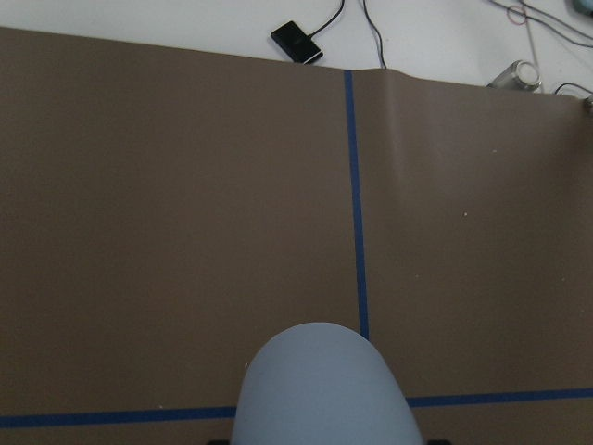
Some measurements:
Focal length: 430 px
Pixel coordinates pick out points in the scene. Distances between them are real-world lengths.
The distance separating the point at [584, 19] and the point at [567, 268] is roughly 49.8 cm.
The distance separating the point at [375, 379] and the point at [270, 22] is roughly 55.7 cm.
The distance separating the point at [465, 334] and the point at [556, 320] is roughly 12.7 cm.
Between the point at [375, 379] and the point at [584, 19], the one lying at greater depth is the point at [584, 19].
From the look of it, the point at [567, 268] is 54.5 cm from the camera.
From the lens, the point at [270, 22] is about 59.6 cm away.
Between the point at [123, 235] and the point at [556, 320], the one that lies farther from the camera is the point at [556, 320].
